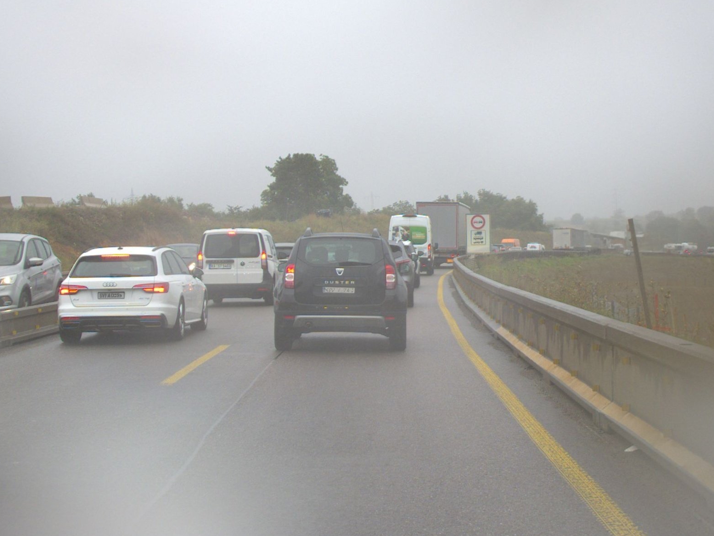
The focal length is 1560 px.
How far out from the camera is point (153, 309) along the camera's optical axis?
22.0 metres

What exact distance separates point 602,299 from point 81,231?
998 cm

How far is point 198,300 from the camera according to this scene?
2347cm

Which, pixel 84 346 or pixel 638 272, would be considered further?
pixel 84 346

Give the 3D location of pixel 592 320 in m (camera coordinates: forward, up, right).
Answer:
(14.25, -0.48, 2.15)

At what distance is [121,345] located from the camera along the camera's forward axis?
22.0 metres

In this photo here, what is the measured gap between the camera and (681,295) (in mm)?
14100

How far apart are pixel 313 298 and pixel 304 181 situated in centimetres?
152

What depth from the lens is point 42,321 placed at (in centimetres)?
2406

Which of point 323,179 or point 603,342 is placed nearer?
point 603,342

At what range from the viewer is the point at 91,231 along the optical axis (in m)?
22.0

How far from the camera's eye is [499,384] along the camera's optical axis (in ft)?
46.9

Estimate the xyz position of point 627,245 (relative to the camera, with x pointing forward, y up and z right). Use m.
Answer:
(14.19, 0.20, 2.45)

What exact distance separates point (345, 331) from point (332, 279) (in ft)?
2.28

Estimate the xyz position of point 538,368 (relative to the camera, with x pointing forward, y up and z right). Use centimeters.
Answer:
(1428, -91, 166)

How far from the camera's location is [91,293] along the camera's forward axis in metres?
22.1

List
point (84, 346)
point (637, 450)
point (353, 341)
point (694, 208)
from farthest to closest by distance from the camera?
point (84, 346), point (353, 341), point (694, 208), point (637, 450)

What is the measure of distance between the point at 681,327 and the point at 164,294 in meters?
9.77

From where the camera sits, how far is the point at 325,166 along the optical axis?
20.4m

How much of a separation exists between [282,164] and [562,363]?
6.24 metres

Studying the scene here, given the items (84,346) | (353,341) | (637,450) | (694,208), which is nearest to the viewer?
(637,450)

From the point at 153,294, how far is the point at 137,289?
0.25 meters

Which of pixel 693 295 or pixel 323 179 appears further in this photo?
pixel 323 179
